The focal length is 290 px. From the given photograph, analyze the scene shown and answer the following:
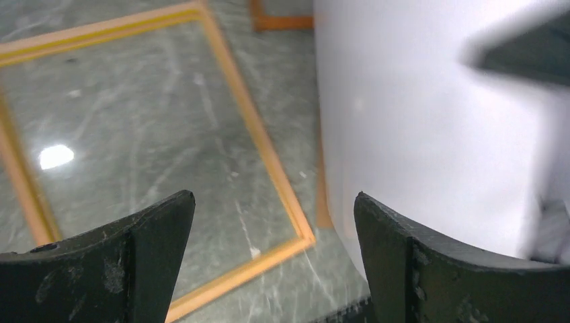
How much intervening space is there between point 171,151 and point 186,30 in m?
0.21

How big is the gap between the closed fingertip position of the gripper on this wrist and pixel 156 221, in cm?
5.9

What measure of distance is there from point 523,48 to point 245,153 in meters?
0.37

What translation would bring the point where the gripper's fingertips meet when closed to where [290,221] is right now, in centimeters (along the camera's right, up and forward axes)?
(1.6, -7.6, 31.7)

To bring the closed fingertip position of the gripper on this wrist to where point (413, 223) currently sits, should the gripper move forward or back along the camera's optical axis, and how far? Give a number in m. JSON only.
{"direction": "back", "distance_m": 0.045}

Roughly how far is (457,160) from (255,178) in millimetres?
319

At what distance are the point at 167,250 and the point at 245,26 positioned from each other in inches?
18.90

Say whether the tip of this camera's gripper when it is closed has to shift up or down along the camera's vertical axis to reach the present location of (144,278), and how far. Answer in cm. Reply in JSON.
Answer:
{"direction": "down", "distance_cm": 2.2}

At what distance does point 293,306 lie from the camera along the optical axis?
1.456 feet

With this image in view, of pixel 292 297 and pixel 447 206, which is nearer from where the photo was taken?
pixel 447 206

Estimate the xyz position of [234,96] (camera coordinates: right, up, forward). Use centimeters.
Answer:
(-8.2, 11.1, 48.1)

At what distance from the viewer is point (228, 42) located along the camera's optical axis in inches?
19.51

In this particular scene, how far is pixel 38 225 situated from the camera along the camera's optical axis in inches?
14.64

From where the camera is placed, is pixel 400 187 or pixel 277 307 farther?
pixel 277 307

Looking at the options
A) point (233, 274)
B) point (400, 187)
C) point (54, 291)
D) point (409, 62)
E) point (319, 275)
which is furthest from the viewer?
point (319, 275)

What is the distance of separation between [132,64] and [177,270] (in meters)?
0.42

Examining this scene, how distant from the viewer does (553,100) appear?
15.0cm

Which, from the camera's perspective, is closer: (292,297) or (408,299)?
(408,299)

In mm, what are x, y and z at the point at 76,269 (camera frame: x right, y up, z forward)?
(-48, -24, 66)

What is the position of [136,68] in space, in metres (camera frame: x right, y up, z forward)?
(-0.231, 0.148, 0.448)

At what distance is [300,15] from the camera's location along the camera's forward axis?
1.760 feet

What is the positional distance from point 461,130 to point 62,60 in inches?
20.41

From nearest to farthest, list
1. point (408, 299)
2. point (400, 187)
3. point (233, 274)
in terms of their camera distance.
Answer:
point (408, 299)
point (400, 187)
point (233, 274)

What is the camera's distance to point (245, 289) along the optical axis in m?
0.43

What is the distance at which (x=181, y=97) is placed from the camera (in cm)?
45.8

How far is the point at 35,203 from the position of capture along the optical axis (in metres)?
0.38

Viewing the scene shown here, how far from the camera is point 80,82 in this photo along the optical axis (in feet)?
1.39
